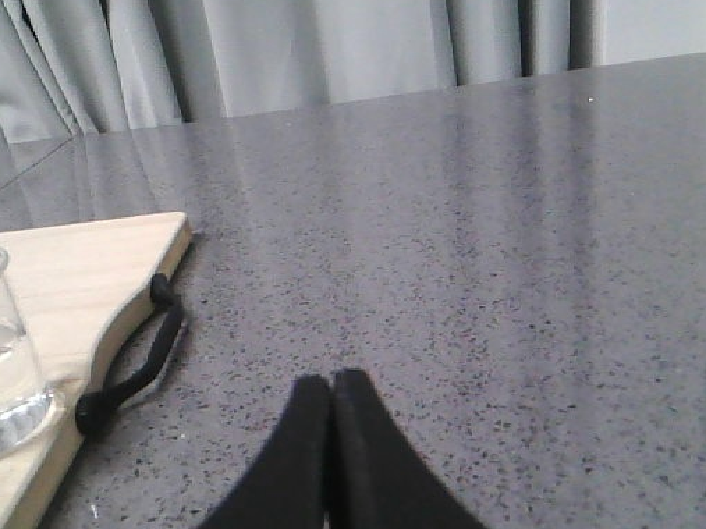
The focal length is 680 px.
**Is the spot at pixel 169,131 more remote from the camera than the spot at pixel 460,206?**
Yes

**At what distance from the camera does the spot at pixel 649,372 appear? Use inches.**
10.1

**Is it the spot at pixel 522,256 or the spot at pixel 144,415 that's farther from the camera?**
spot at pixel 522,256

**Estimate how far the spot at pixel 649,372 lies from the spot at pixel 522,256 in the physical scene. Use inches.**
4.2

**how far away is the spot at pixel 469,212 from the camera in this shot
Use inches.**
16.4

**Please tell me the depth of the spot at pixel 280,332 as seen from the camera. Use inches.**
12.5

